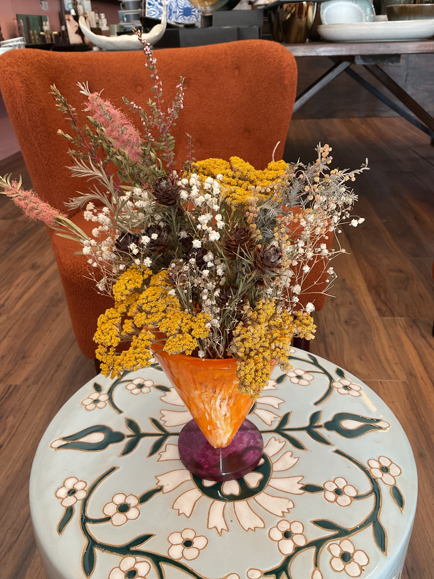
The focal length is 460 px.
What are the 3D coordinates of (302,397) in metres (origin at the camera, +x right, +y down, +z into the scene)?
(0.14, 0.17, 0.75)

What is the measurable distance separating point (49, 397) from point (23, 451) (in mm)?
194

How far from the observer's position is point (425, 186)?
2.86 meters

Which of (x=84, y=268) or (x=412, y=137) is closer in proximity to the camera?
(x=84, y=268)

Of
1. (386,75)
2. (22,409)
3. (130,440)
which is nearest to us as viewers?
(130,440)

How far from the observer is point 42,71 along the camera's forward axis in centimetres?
122

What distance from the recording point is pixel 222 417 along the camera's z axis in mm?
602

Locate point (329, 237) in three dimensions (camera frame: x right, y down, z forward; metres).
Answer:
(0.28, -0.13, 1.16)

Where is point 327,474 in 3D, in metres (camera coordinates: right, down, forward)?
(0.15, 0.25, 0.62)

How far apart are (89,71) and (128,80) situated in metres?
0.12

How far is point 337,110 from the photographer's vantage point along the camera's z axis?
14.6ft

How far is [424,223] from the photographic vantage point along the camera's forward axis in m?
2.38

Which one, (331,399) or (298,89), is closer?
(331,399)

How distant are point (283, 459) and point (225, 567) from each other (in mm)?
175

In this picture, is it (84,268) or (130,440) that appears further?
(84,268)

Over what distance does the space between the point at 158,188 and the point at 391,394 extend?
3.52 feet

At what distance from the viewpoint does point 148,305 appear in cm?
49

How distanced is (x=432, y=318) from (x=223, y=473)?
1276 mm

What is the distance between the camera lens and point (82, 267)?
1.10m

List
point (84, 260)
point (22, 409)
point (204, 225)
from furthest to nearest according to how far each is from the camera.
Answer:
1. point (22, 409)
2. point (84, 260)
3. point (204, 225)

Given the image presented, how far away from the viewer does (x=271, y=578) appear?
0.49 m

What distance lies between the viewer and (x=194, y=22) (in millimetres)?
2072

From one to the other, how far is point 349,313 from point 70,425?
1.23 m
